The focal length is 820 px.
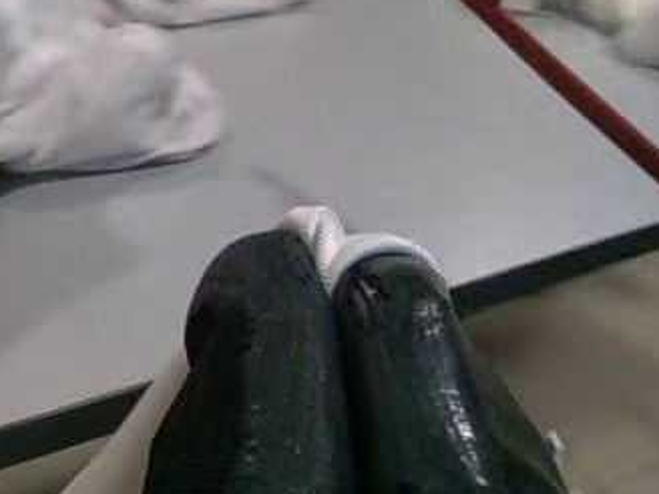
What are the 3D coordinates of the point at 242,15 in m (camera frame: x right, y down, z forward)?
(-0.058, -0.155, 0.544)

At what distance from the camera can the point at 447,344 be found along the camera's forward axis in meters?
0.07

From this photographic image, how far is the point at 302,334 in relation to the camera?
0.07 metres

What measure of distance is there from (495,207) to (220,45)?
0.22 meters

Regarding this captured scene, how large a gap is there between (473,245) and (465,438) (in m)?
0.28

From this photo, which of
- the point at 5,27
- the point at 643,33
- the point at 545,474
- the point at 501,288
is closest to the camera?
the point at 545,474

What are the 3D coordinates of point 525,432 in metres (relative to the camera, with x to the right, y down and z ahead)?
(0.016, 0.015, 0.069)

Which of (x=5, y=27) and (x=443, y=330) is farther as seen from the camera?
(x=5, y=27)

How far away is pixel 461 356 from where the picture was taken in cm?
7.3

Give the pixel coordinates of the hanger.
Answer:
(653, 161)

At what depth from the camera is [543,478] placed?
0.07 metres

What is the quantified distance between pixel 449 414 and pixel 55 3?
1.131 ft

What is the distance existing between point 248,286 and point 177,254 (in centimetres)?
22.2

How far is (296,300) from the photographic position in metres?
0.08

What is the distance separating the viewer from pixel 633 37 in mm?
541

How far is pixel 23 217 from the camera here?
0.30 meters

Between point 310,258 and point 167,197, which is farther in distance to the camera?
point 167,197

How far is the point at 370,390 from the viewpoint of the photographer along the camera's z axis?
0.07 metres
